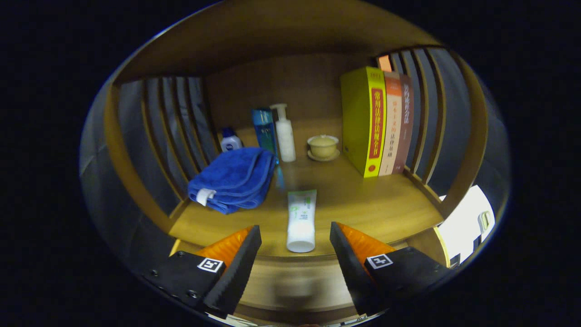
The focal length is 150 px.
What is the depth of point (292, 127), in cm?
42.6
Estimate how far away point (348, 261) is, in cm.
7.8
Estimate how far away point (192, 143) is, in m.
0.318
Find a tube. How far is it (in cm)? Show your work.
Location: (301, 220)
Edge pixels: (287, 221), (314, 221)
Span in the image = 314 - 287 = 27 px
Physical span ≈ 3.7 cm
Depth = focal length × physical span / span in the image = 150 × 3.7 / 27 = 20.6 cm
